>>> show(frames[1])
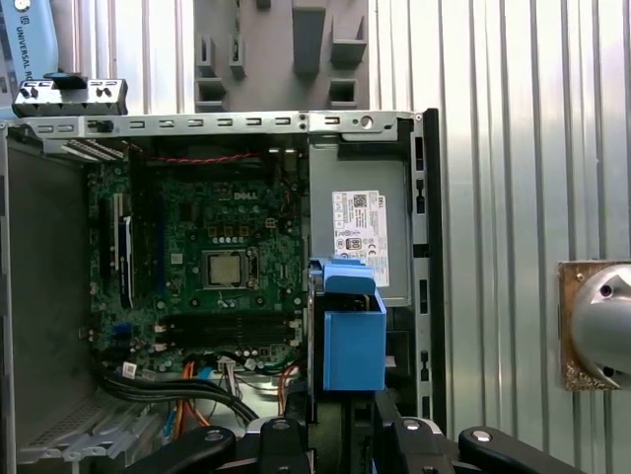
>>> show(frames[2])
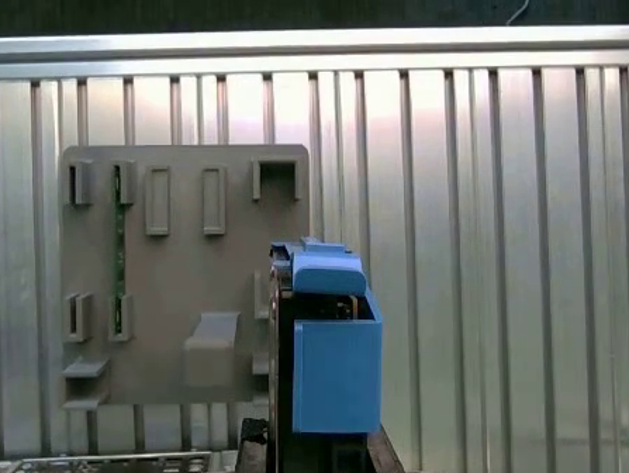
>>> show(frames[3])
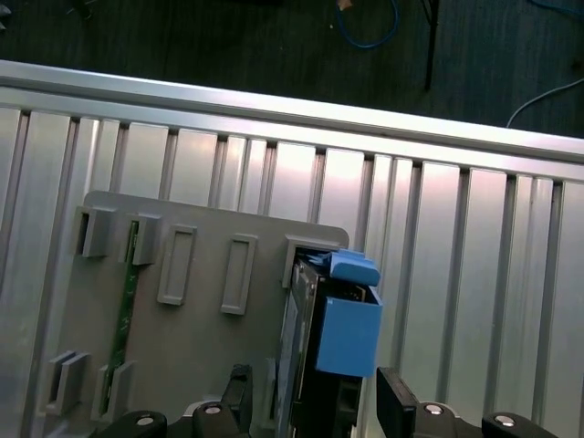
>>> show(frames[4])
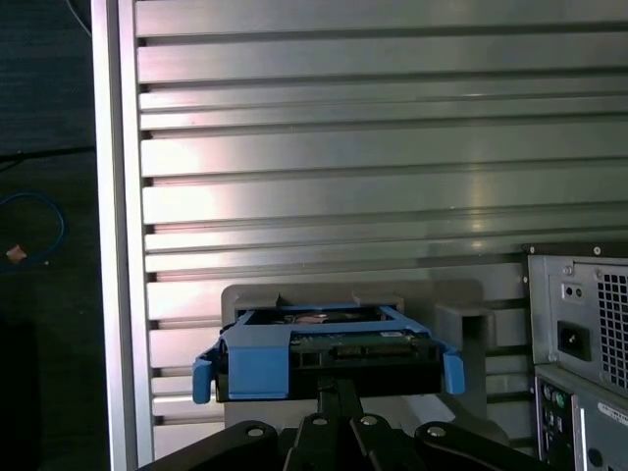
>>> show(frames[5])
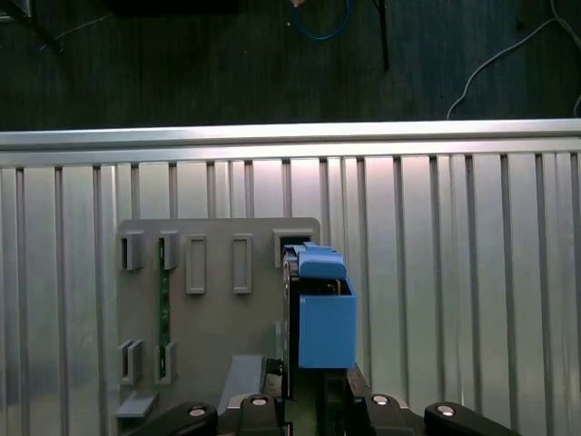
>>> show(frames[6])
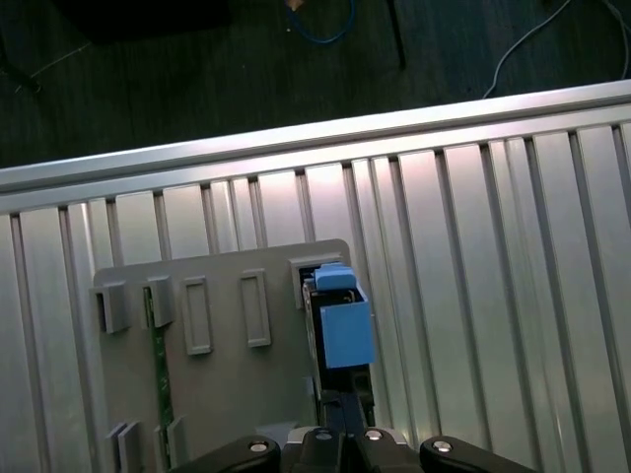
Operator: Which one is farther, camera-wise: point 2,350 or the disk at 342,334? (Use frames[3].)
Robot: point 2,350
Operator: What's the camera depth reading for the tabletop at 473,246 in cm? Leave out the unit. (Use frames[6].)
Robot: 32.7
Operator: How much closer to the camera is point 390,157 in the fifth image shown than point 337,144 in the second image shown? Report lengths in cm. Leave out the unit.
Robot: 9.7
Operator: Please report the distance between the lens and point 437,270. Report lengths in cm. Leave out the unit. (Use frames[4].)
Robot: 32.9
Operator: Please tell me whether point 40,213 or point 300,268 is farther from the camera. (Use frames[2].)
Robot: point 40,213
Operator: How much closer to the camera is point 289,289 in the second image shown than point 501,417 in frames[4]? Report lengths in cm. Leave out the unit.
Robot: 20.1
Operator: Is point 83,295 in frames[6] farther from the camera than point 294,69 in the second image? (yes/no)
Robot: no
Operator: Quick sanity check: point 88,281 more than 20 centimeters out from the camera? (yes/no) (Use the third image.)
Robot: yes
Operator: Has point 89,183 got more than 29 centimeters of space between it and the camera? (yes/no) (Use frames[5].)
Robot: yes
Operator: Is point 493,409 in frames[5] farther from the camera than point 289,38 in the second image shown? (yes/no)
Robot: no
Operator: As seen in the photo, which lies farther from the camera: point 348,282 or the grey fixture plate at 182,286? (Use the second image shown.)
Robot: grey fixture plate at 182,286
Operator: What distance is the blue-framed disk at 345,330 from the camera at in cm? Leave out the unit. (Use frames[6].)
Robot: 16.3
